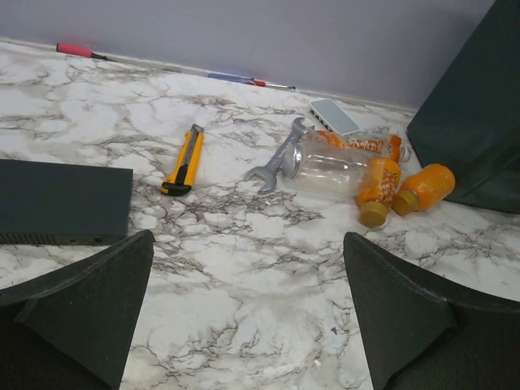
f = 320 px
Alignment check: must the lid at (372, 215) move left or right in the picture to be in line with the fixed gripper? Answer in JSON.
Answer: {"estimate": "left"}
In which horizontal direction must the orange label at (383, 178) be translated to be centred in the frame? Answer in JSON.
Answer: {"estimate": "left"}
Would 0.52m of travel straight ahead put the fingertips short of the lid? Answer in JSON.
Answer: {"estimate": false}
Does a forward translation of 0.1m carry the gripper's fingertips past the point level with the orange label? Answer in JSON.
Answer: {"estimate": false}
